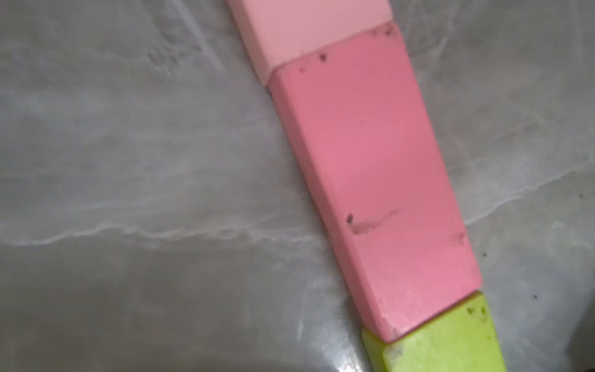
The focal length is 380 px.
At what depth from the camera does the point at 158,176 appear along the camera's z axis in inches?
3.46

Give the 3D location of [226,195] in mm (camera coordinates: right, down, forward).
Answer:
(-16, 3, 90)

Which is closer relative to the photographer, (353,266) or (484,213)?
(353,266)

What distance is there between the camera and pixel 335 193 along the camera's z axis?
0.262 feet

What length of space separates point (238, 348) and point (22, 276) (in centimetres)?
4.7

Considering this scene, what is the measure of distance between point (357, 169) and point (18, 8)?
0.073 m

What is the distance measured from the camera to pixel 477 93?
104 mm

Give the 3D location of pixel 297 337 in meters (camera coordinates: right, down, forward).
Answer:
(0.000, 0.036, 0.092)

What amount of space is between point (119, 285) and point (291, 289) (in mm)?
38

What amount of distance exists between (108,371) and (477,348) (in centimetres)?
8.6

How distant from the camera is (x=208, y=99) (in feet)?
0.297

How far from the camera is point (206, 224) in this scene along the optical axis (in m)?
0.089

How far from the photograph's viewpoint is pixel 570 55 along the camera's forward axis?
0.111m

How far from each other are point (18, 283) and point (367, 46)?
0.280 feet

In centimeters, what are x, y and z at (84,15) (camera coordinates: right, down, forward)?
(-4.3, -3.1, 8.7)

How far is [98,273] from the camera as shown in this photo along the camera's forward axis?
0.085 m

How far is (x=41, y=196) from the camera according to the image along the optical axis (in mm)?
83

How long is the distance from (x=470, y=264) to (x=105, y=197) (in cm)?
8.3

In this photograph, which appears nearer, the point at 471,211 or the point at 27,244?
the point at 27,244

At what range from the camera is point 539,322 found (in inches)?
4.18

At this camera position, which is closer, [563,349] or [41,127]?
[41,127]
